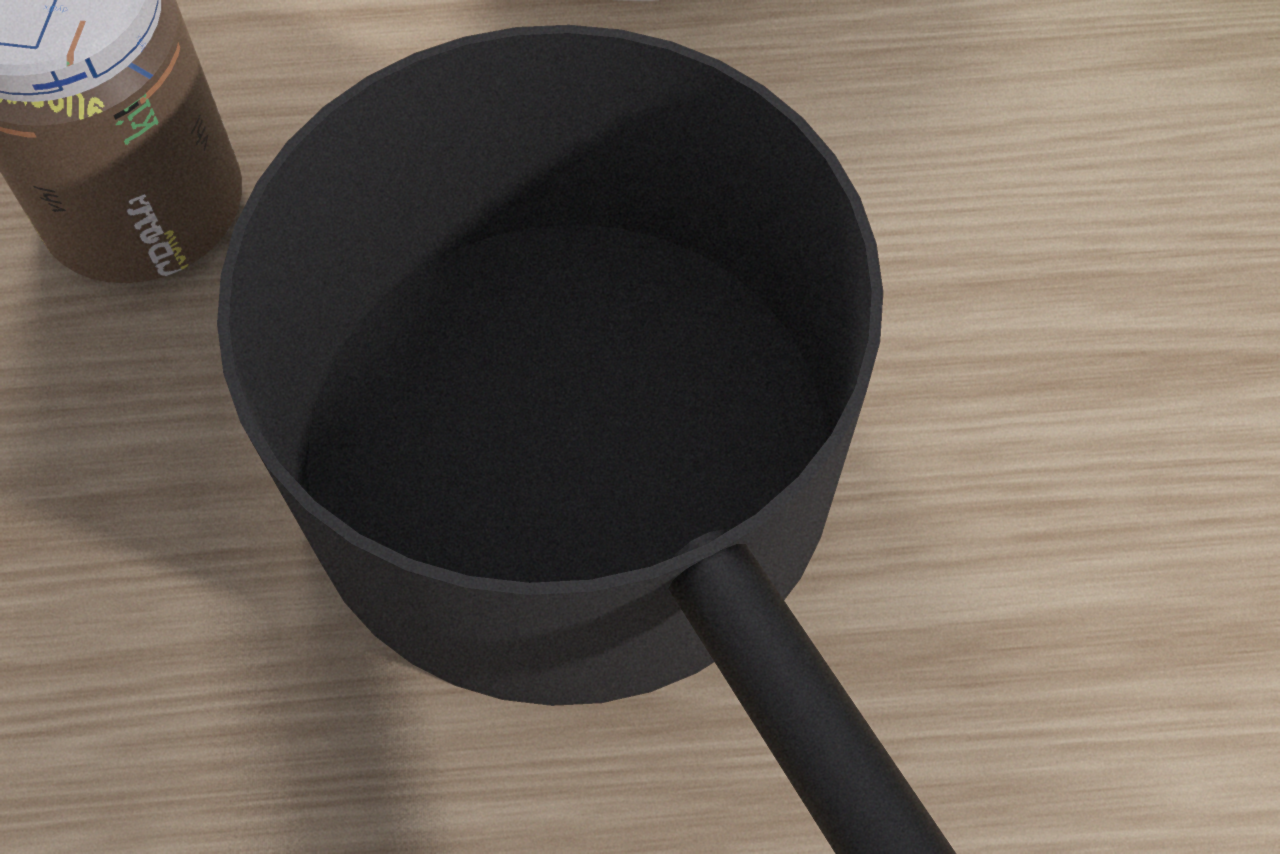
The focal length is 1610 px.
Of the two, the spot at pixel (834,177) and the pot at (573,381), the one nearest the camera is the spot at pixel (834,177).
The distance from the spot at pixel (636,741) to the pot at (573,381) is 11.5 cm.
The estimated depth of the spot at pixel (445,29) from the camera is 57.2 cm.
